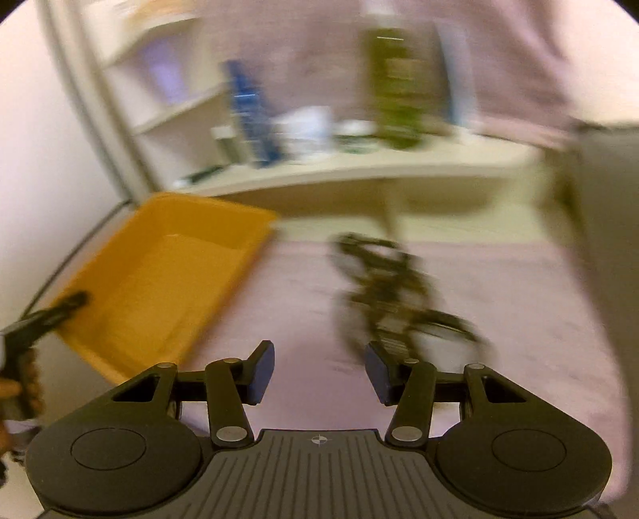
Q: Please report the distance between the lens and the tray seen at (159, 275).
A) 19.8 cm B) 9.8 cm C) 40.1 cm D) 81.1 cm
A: C) 40.1 cm
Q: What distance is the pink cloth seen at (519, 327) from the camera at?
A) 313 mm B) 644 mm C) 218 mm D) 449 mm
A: C) 218 mm
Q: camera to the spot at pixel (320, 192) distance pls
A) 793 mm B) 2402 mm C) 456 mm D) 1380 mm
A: C) 456 mm
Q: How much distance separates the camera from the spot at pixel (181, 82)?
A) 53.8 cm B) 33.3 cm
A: B) 33.3 cm
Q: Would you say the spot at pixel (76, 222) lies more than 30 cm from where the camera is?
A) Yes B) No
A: A) Yes
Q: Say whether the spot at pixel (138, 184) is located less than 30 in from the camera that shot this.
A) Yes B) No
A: A) Yes
